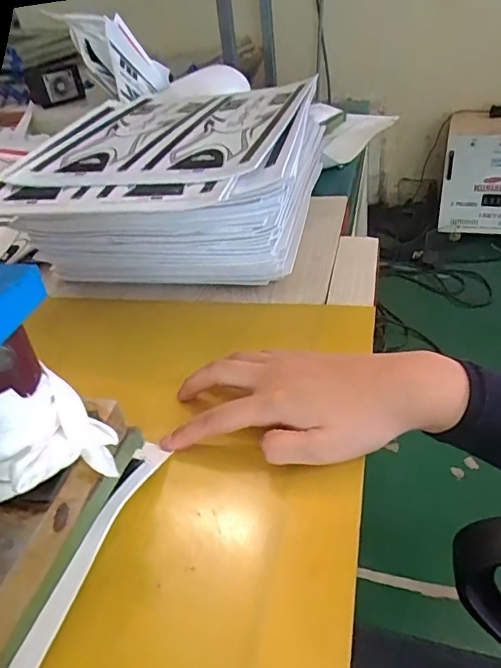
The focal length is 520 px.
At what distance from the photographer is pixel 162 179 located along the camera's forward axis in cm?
43.1

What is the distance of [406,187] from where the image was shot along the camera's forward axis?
7.489 ft

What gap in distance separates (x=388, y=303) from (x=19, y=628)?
177.0 centimetres

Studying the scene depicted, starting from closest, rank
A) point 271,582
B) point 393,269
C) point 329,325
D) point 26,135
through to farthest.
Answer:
1. point 271,582
2. point 329,325
3. point 26,135
4. point 393,269

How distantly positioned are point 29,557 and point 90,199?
0.944 feet

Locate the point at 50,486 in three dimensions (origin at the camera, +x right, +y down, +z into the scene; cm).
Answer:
(-9.5, 7.2, 24.5)

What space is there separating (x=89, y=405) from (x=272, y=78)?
2.07 m

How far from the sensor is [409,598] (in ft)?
3.42

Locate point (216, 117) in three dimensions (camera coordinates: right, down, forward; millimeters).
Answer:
(-37, -235, 561)

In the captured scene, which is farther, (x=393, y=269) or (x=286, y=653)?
(x=393, y=269)

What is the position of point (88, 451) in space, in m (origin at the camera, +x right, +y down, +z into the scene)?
(-0.081, 0.059, 0.258)

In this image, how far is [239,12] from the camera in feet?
6.24

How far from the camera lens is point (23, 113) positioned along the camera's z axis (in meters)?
0.89

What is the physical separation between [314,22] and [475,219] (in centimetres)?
97.5

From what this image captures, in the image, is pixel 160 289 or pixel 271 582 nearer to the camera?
pixel 271 582

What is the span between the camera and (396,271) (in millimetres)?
1931

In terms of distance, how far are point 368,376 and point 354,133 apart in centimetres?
80.4

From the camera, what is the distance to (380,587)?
1.06 metres

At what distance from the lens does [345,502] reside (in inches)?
11.65

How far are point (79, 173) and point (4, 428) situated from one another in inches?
11.97

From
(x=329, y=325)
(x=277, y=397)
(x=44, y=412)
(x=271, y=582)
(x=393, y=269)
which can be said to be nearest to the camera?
(x=44, y=412)

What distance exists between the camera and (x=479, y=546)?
0.47m

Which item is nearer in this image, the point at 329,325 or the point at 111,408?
the point at 111,408
